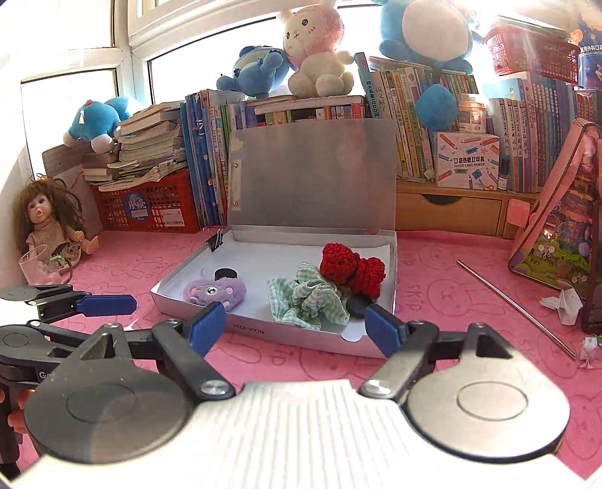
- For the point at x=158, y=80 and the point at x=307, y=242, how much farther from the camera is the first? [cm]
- Around 26.4 centimetres deeper.
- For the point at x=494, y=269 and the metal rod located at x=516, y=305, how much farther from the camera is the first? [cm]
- Around 8.2 centimetres deeper.
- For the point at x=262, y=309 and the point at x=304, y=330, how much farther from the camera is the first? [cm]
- Around 7.8 centimetres deeper.
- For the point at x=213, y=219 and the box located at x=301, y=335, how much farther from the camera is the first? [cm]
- Around 33.1 centimetres deeper.
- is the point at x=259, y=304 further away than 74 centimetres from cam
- No
